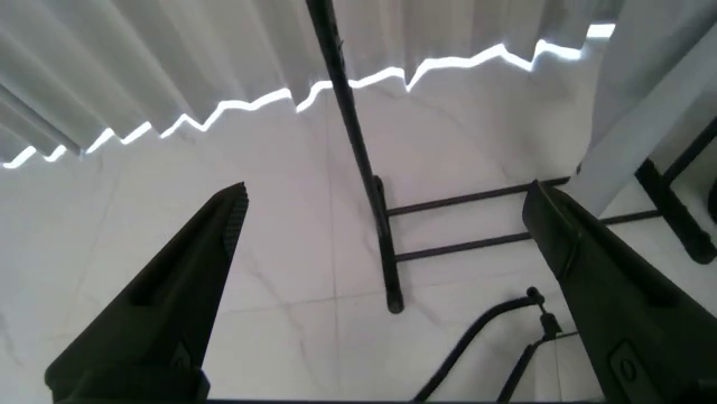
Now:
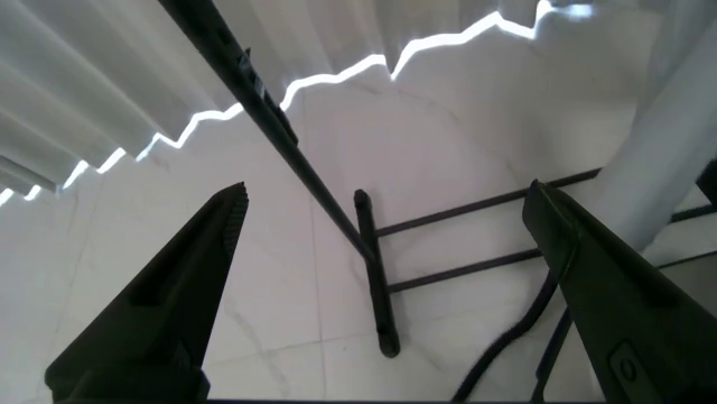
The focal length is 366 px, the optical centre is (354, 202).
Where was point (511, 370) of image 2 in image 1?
[497, 327]
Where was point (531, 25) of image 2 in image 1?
[530, 59]
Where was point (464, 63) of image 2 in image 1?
[469, 82]
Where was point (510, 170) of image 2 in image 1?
[503, 170]
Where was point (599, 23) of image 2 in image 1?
[585, 65]
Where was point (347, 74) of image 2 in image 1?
[368, 81]
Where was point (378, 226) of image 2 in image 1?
[389, 207]
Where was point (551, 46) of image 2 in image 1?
[545, 78]
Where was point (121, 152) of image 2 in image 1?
[147, 126]
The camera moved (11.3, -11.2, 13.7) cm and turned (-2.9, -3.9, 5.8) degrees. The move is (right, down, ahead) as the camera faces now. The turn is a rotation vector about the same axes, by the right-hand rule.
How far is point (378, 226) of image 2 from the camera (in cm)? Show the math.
Match in image 1: (389, 207)
Lens distortion: small
Without the rotation = (389, 207) rotated by (2.9, 3.9, -5.8) degrees = (414, 184)
Shift in y = 184 − 226 = -42 px
Pixels from centre = 184 − 202 = -18 px
Depth = (focal length × move down − pixels from centre × move ahead) / shift = (366 × (-11.2) − (-18) × 13.7) / (-42) = (-4099.2 − (-246.6)) / (-42) = -3852.6 / (-42) = 91.7 cm
